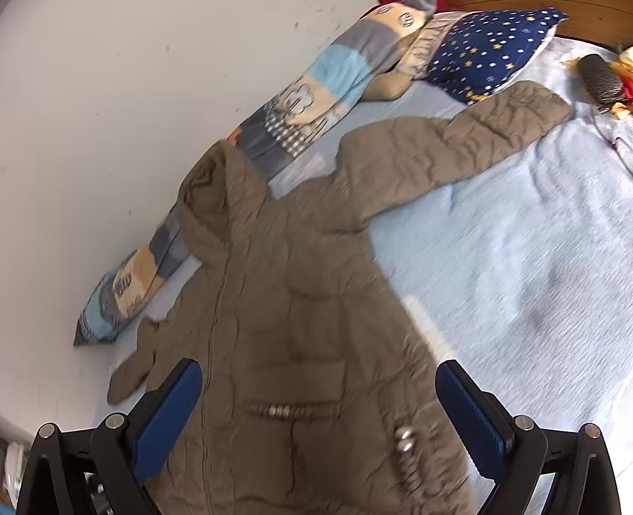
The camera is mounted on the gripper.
What distance is the spot at <401, 176> from the camera at?
Around 0.327m
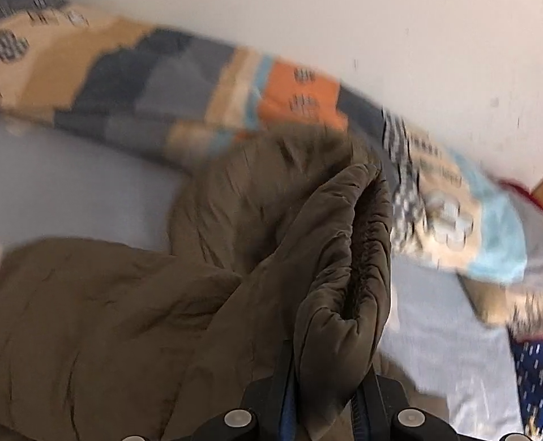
What distance is the spot at <423, 189> from the camera at?
Around 0.600m
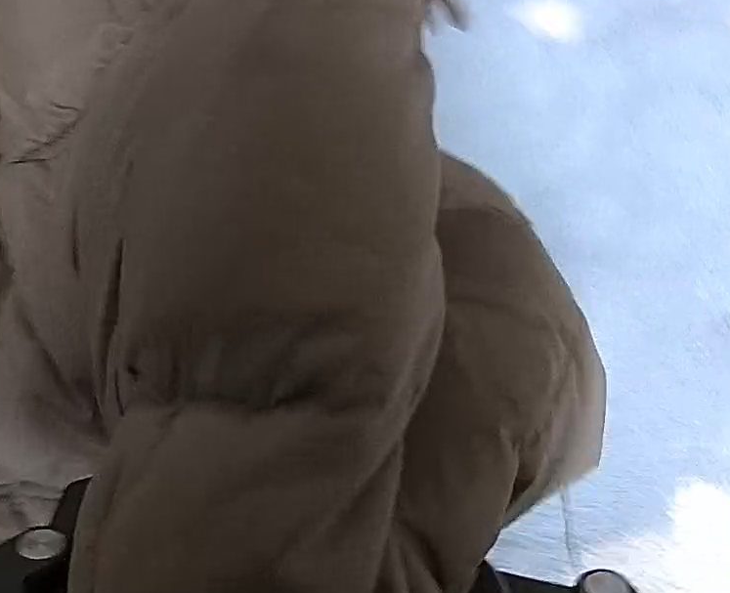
What distance is the spot at <585, 23> from the camera at?
Around 0.246m
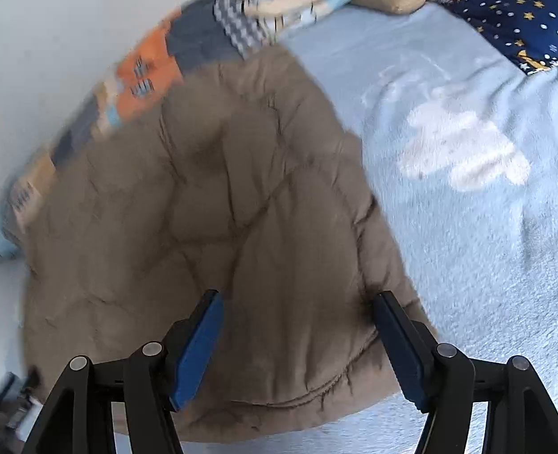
What distance is the spot at <345, 156> from the camera at?
Around 0.142m
